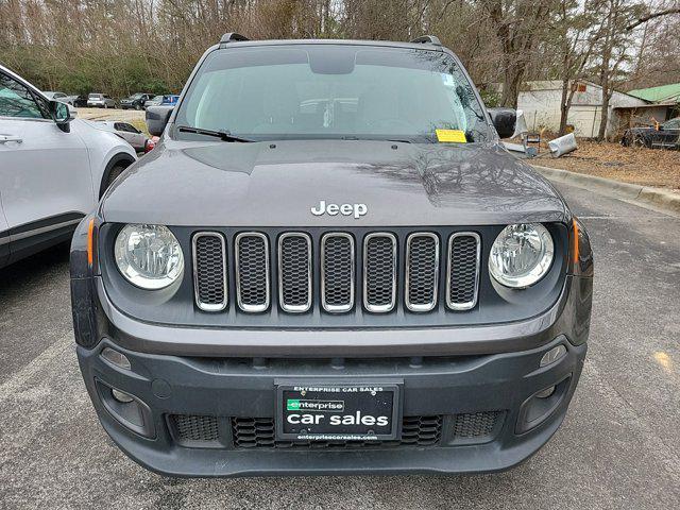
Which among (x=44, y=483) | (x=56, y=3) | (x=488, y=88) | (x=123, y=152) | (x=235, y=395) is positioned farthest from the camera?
(x=56, y=3)

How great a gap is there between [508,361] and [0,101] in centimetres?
394

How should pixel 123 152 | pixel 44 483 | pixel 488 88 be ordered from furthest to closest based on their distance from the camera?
pixel 488 88, pixel 123 152, pixel 44 483

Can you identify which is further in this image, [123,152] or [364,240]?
[123,152]

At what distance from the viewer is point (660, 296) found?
14.0 feet

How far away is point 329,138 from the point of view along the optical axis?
2531 mm

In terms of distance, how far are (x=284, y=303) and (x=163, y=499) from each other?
1026 millimetres

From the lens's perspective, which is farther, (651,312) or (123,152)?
(123,152)

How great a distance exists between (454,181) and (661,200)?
25.1 ft

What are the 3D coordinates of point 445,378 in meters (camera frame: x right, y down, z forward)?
(0.33, 0.38, 1.62)

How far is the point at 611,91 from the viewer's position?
2016 centimetres

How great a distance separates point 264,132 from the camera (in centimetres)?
263

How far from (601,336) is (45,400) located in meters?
3.41

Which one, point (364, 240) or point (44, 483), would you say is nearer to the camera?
point (364, 240)

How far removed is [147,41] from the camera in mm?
45000

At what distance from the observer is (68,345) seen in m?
3.33

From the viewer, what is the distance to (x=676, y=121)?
65.4 ft

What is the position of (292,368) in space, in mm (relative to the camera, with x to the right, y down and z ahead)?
(-148, 354, 1641)

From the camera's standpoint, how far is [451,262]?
1690mm

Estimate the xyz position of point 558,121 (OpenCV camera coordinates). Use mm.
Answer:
(11939, -7291, 28656)

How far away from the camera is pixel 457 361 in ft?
5.46

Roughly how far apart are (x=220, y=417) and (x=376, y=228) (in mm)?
776

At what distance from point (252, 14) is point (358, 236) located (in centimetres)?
3127
